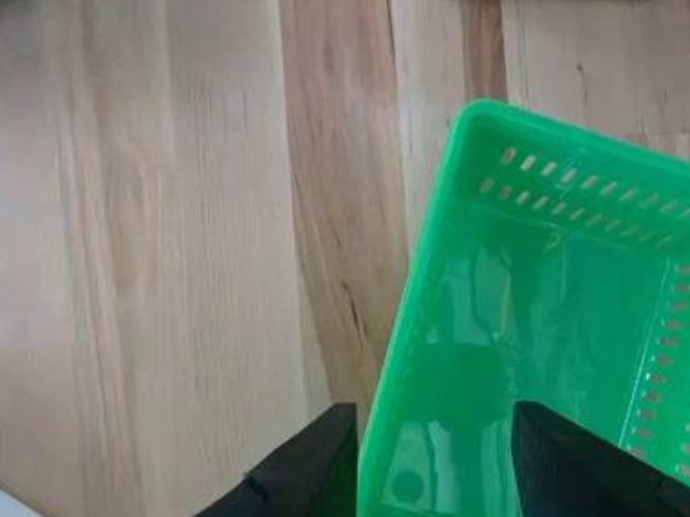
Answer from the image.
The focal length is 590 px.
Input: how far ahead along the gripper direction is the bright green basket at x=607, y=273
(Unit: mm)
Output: I'd say 127 millimeters.
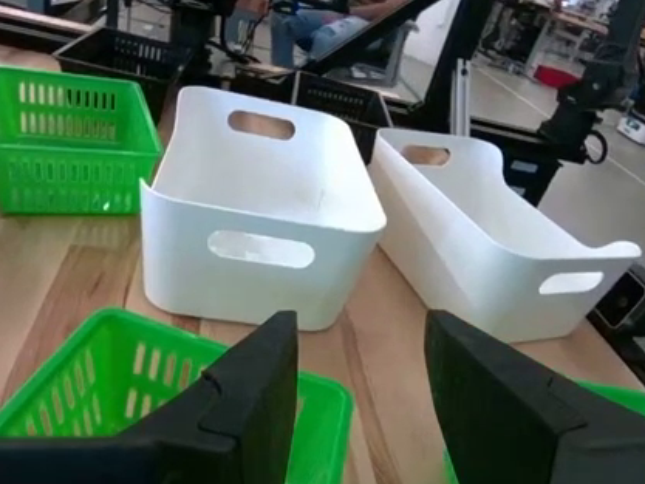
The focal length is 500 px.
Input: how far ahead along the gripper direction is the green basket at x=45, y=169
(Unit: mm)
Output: I'd say 221 millimeters.
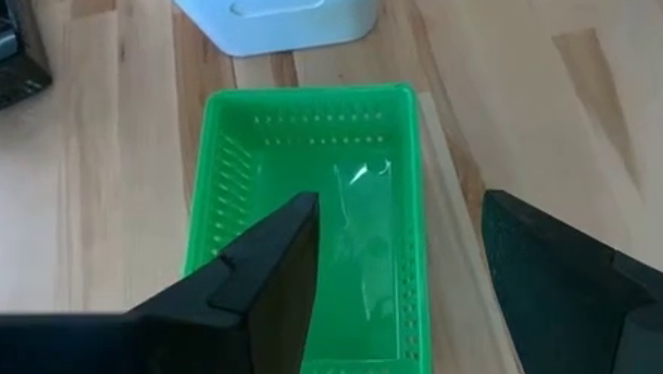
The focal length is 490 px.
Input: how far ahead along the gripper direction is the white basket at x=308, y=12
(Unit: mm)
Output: I'd say 218 millimeters.
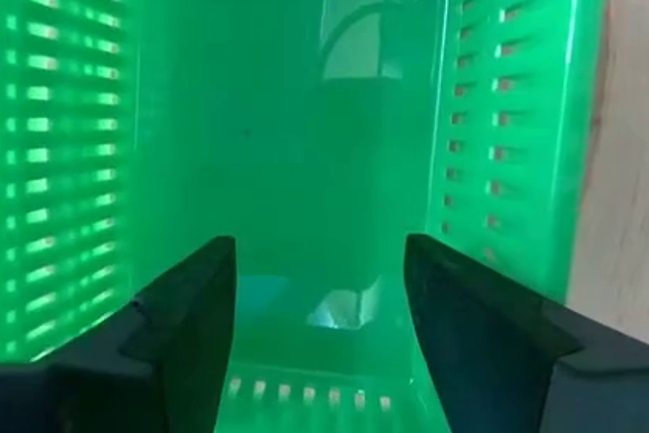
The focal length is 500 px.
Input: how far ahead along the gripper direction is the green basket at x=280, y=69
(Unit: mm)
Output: I'd say 60 millimeters.
